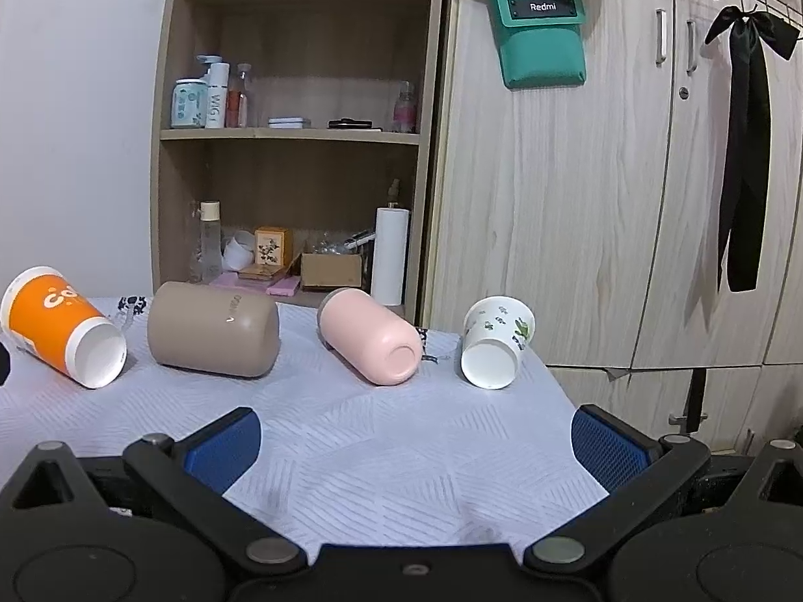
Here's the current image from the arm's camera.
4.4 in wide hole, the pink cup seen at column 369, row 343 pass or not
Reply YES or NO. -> YES
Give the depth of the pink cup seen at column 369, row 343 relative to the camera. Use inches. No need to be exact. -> Estimated at 16 in.
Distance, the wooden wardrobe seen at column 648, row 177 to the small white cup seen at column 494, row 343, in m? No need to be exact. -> About 0.50 m apart.
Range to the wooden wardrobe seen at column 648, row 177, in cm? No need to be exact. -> Around 72 cm.
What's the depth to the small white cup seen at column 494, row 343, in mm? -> It's 415 mm away.
